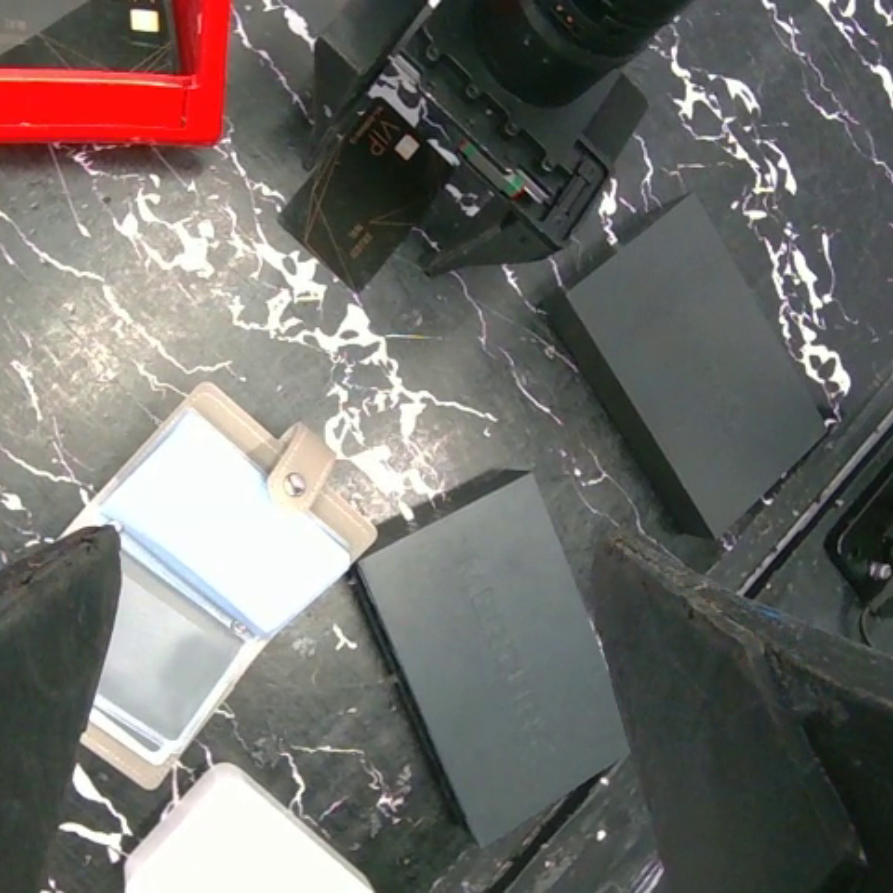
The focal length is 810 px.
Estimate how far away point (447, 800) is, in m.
0.41
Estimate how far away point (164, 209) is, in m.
0.36
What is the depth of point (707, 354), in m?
0.43
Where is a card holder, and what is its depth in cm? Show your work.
Location: (244, 538)
Opposite edges: (97, 497), (263, 644)
Span in the image = sqrt((263 - 97)^2 + (644 - 497)^2) = 222 px
Actual span ≈ 9.9 cm
Distance from the camera = focal length * actual span / span in the image = 810 * 9.9 / 222 = 36.1 cm
